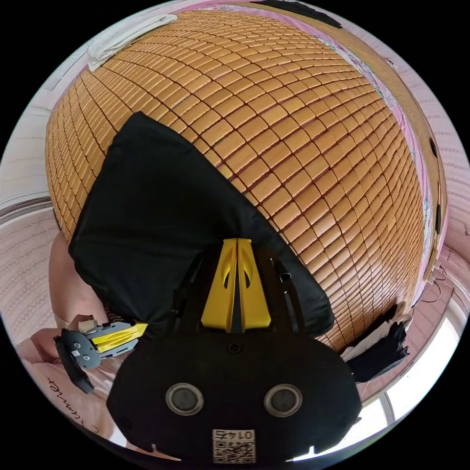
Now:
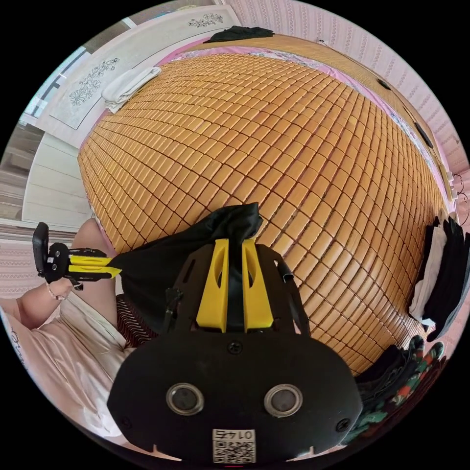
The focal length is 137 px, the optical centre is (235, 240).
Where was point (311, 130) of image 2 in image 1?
[348, 242]
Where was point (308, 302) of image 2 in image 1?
hidden
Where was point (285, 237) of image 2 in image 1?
hidden
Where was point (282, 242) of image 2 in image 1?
hidden
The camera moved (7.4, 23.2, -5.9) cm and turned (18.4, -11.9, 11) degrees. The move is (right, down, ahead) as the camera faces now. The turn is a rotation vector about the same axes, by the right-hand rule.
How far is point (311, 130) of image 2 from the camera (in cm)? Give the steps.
In image 1: (348, 242)
Lens distortion: too large to triangulate
Estimated depth ≈ 19.5 cm
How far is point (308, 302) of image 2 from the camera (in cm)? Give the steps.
In image 1: hidden, so can't triangulate
Estimated depth ≈ 18.6 cm
